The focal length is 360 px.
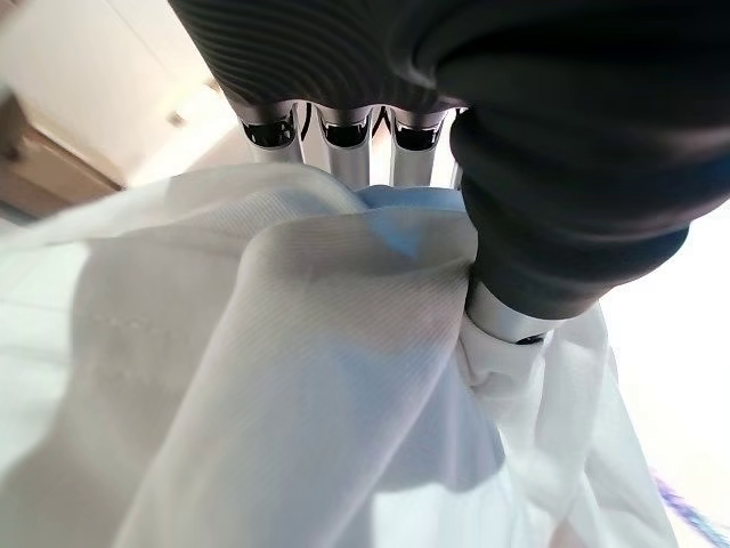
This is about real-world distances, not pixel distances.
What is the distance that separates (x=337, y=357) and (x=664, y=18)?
0.264 feet

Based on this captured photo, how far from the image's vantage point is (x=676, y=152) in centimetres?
4.6

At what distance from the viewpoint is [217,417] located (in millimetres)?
84

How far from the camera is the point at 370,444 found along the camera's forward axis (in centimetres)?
8.6

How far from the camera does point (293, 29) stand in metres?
0.067

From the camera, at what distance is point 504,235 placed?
0.233 feet

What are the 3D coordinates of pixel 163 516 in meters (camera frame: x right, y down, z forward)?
(-0.048, 0.051, 0.081)

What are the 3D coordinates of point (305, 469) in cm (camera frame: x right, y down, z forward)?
(-1.5, 4.0, 8.0)

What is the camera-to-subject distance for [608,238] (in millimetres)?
61

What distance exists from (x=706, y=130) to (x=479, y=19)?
31mm

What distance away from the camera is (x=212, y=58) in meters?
0.086

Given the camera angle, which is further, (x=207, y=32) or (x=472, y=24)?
(x=207, y=32)

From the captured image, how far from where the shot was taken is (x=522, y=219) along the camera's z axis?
0.215ft

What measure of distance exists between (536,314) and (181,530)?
0.092 metres

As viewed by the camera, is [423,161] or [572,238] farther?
[423,161]

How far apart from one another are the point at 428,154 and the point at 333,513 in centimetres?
13.0

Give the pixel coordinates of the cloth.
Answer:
(286, 378)

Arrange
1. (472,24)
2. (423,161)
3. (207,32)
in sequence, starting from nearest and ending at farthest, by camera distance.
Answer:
(472,24)
(207,32)
(423,161)
